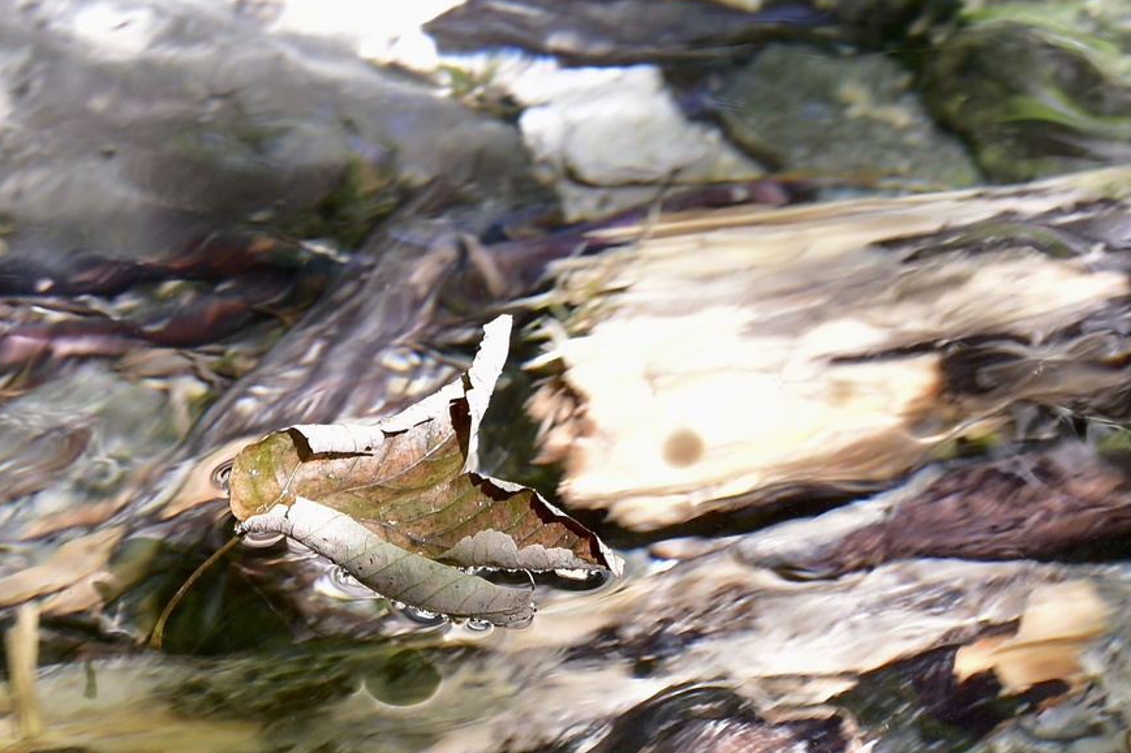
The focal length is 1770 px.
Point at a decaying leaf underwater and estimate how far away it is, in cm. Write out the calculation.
Location: (416, 504)
Endpoints: (236, 457), (620, 563)
Apparent size = √((620 - 236)² + (563 - 457)²) = 398 px
Physical size ≈ 7.6 cm
Distance from the camera = focal length × physical size / apparent size = 1770 × 7.6 / 398 = 33.8 cm
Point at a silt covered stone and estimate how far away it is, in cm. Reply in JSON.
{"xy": [68, 102], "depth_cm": 39.8}
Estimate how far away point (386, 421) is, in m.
0.355
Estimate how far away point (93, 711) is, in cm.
33.7
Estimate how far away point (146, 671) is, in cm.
34.0
